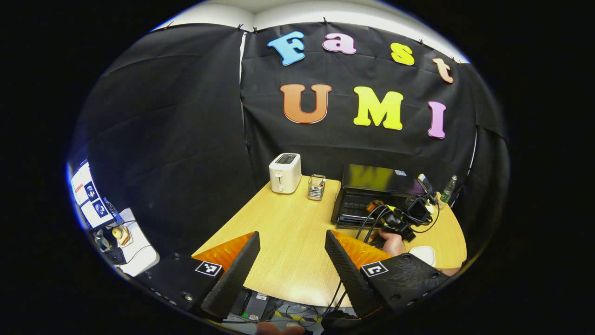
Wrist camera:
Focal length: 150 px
[request] When you look at this photo, can you tell me which of the two, the surface at (258, 138) or the surface at (293, 93), is positioned farther away from the camera that took it?
[reply] the surface at (258, 138)
[request] distance from the surface at (323, 85) to the surface at (243, 75)?
[reply] 50.3 cm
[request] What's the distance to the surface at (323, 85) from the camera position?
[reply] 73.9 cm
